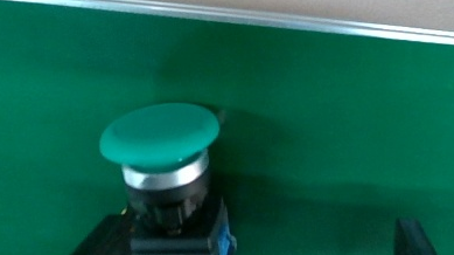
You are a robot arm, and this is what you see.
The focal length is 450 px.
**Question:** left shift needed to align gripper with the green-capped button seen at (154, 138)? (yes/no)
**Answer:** yes

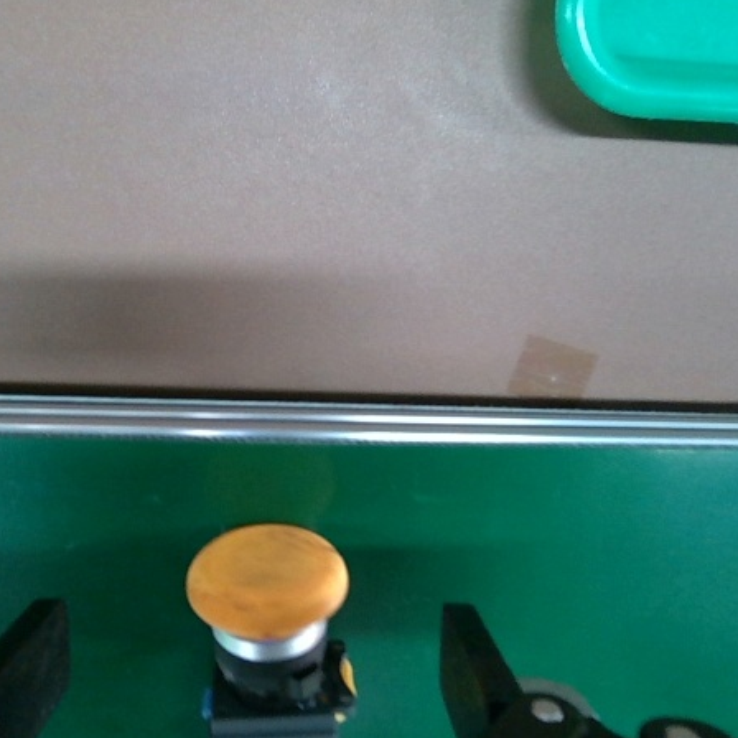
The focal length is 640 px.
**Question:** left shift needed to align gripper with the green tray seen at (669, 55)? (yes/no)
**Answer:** no

